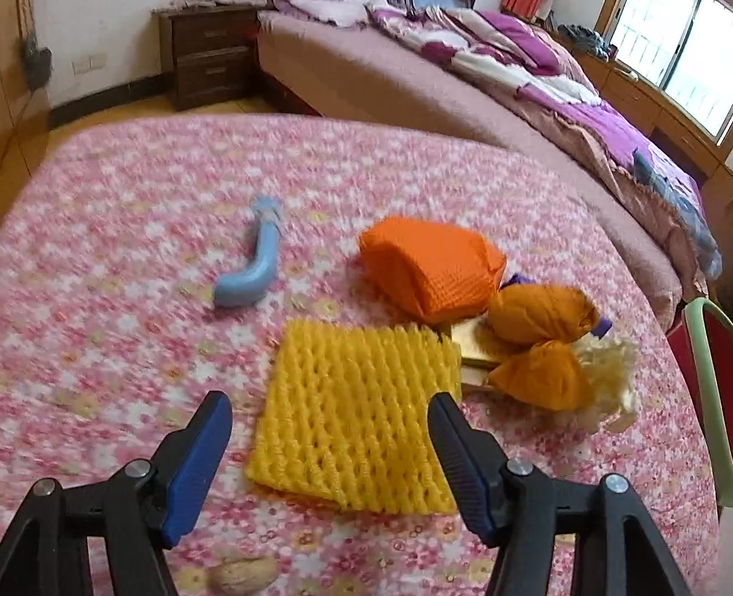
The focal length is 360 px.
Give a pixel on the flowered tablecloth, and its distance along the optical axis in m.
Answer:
(108, 247), 0.172 m

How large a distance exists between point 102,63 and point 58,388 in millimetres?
1923

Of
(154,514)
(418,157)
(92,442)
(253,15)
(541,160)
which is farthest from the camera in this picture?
(253,15)

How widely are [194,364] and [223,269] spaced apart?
5.8 cm

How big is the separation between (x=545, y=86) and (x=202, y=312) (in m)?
1.558

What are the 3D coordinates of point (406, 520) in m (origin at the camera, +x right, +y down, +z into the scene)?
(0.019, 0.092, 0.127)

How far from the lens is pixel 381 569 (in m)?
0.112

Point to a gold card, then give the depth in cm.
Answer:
(477,351), 16.8 cm

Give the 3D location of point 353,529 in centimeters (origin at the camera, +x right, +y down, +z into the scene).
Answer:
(-0.3, 9.3, 12.0)

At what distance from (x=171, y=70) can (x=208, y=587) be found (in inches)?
71.10

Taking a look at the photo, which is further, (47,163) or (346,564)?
(47,163)

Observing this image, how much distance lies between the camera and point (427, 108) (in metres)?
0.819

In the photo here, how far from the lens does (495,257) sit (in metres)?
0.198

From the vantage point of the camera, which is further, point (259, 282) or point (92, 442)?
point (259, 282)

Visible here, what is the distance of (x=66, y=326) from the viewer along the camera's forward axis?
0.446 ft

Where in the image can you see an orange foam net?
[431, 267]

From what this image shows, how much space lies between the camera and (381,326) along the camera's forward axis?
184 millimetres

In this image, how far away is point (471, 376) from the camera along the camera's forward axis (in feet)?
0.541

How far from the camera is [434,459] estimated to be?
12.9cm

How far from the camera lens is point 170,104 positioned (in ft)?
4.509

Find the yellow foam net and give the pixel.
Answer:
(356, 414)
